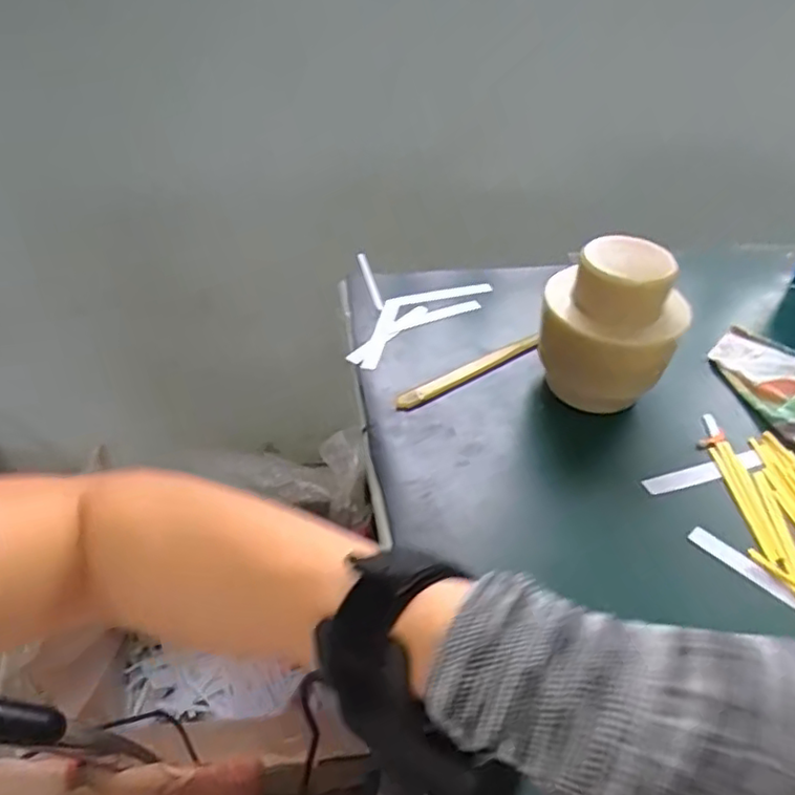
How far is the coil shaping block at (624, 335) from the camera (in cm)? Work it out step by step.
Edges: (614, 235), (614, 413)
Real size: about 14.6 cm
Apparent size = 413 - 235 = 178 px
Focal length: about 650 px
Distance = focal length * real size / apparent size = 650 * 14.6 / 178 = 53.3 cm
